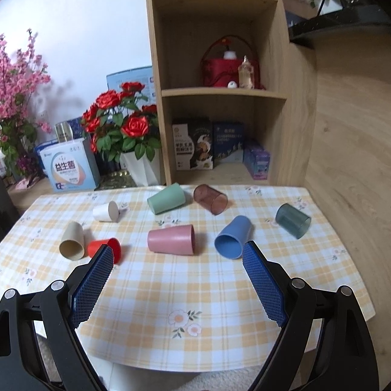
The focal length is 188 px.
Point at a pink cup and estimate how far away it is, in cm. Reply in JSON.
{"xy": [171, 240], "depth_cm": 41.5}
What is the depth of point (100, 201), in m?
0.677
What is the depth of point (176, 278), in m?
0.388
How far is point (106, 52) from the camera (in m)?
0.694
